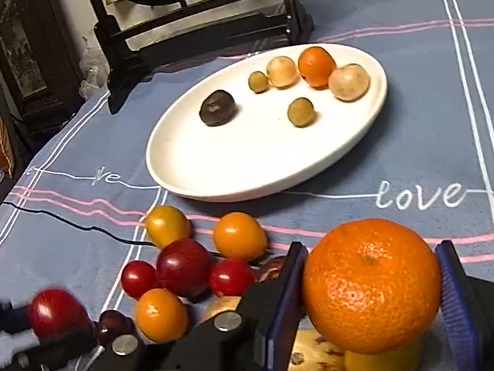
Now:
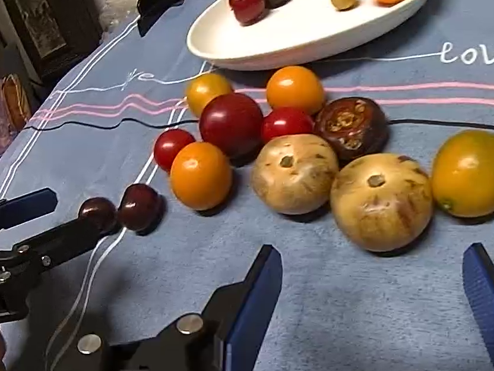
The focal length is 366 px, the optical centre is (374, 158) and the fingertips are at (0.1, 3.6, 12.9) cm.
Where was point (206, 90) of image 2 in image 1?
[162, 224]
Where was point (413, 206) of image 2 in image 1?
out of view
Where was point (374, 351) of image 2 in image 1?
out of view
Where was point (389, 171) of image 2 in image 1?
[307, 351]
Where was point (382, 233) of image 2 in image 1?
out of view
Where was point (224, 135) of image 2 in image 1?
[178, 281]
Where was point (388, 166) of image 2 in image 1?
[307, 346]
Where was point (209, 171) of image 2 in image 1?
[167, 318]
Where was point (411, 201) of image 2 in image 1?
out of view
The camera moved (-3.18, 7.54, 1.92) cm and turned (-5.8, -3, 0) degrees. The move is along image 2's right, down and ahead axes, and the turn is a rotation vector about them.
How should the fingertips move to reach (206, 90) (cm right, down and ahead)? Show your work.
Same point in image 1: (162, 224)
Lens distortion: too large to triangulate
Estimated depth ~ 23.8 cm
Right of the camera ~ -11.9 cm
Down from the camera ~ -4.8 cm
Offset = (right, down, depth) - fingertips = (-11.9, -4.8, 23.8) - (0.1, 3.6, 12.9) = (-12.0, -8.4, 10.9) cm
Is that point where the fingertips would close? no
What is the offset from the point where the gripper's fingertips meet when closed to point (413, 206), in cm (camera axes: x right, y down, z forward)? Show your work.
Same point in image 1: out of view, so can't triangulate
Estimated depth ~ 14.7 cm
Right of the camera = (x - centre x) * depth / focal length = (413 - 374) * 14.7 / 366 = 1.6 cm
Down from the camera = (y - centre y) * depth / focal length = (206 - 158) * 14.7 / 366 = 1.9 cm
Offset = (right, down, depth) - fingertips = (1.6, 1.9, 14.7) - (0.1, 3.6, 12.9) = (1.5, -1.7, 1.8) cm
Is that point where the fingertips would close? no
